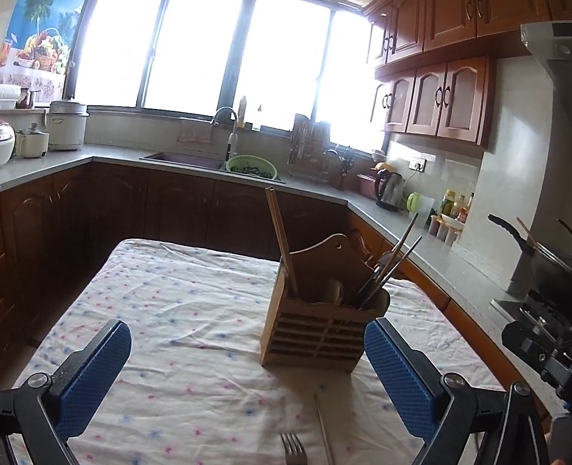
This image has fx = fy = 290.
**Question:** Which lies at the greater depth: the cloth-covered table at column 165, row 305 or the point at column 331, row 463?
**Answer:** The cloth-covered table

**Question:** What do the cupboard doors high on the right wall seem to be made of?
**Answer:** Wood

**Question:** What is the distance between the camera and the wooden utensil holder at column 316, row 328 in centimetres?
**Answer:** 35.1 centimeters

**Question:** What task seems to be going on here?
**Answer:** The gripper seems to be sorting utensils between the table and the brown holder.

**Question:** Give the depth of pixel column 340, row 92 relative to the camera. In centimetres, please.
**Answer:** 205.3 centimeters

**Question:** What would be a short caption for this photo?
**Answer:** Robot gripper in a kitchen

